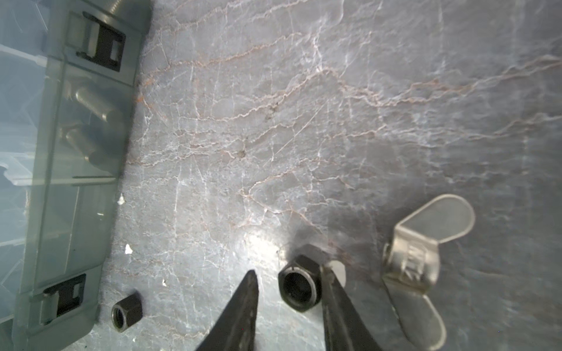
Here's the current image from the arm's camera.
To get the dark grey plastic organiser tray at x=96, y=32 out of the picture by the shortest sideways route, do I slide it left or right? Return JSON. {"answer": "left"}
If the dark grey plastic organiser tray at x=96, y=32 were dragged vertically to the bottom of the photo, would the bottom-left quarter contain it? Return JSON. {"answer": "yes"}
